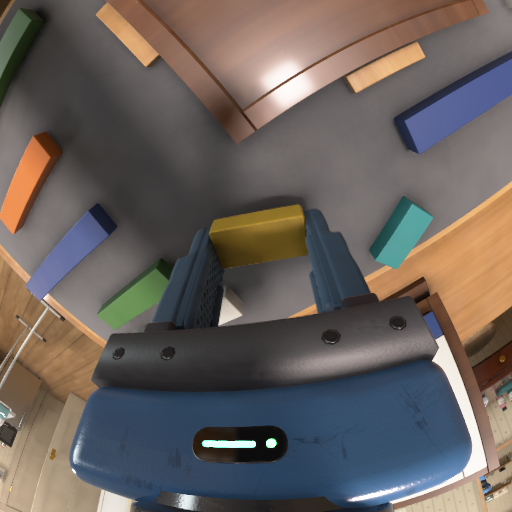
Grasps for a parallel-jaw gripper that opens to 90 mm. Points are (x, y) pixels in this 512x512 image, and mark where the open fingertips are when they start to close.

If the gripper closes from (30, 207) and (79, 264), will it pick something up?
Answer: No

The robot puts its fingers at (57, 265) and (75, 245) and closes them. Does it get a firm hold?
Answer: No

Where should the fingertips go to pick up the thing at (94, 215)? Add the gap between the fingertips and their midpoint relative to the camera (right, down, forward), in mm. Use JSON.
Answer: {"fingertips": [[47, 239], [80, 276]], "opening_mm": 48, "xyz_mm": [-179, 2, 195]}

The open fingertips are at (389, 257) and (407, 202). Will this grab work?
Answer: No

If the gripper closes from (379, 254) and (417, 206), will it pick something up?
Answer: No

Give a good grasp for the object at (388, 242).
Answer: [[364, 219], [423, 242]]

